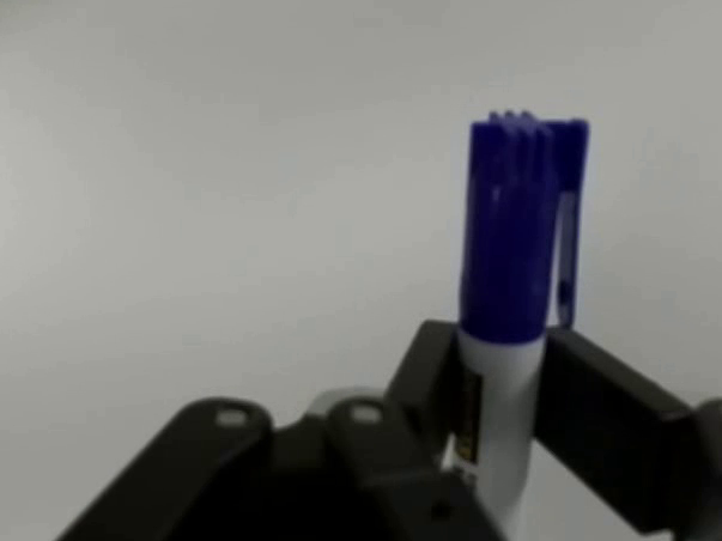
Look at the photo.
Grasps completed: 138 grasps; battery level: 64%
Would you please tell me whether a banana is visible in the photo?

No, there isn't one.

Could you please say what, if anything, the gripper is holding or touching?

A marker with a blue cap

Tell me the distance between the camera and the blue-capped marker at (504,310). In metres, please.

It's about 0.148 meters away.

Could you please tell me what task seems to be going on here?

The robot seems to be picking up or moving a marker pen.

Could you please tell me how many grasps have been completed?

138 grasps

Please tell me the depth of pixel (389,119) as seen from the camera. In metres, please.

The camera is 0.342 meters from pixel (389,119).

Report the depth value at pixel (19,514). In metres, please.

0.418 meters.

